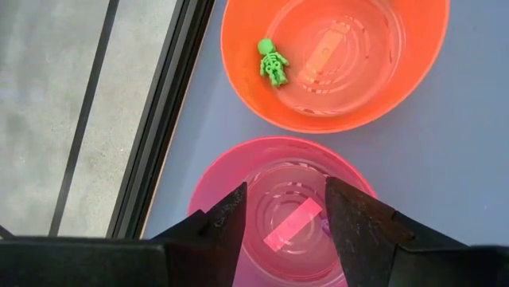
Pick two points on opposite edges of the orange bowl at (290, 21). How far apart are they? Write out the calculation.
Real size ≈ 10.7 cm
Edges: (225, 66), (430, 66)
Size in the image = 430 - 225 = 205 px
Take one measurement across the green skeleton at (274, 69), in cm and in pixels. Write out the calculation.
Real size ≈ 3.1 cm
Edges: (272, 42), (276, 86)
Size in the image = sqrt((276 - 272)^2 + (86 - 42)^2) = 44 px
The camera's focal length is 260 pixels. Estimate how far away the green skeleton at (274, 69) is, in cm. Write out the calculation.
Distance from the camera = focal length * real size / size in the image = 260 * 3.1 / 44 = 18.3 cm
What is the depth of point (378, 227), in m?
0.07
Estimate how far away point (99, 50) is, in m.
1.41
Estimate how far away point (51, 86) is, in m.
1.53
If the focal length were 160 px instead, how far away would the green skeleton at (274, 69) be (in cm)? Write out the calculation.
Distance from the camera = focal length * real size / size in the image = 160 * 3.1 / 44 = 11.3 cm
